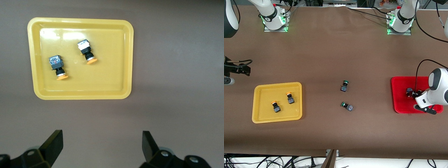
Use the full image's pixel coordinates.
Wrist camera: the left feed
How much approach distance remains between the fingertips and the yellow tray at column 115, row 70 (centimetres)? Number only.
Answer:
33.6
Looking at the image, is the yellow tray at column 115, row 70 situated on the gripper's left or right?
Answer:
right
